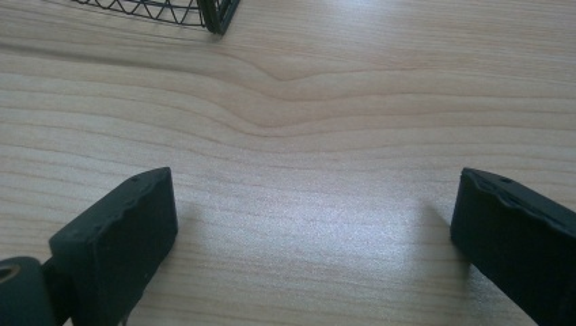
<question>What's the distance from my viewpoint to point (261, 44)?</question>
<answer>5.4 inches.</answer>
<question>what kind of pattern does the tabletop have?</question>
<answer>Wavy wood grain.</answer>
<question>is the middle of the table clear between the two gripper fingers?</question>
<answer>Yes, it's clear.</answer>
<question>Checking: how far is the basket at (218, 16) from point (439, 160)?</question>
<answer>4.4 inches.</answer>
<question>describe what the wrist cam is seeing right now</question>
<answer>Two dark gripper fingers reach in from the lower left and lower right over a light wood-look surface. Part of a dark wire mesh object shows at the top left edge. Nothing is held between the fingers.</answer>
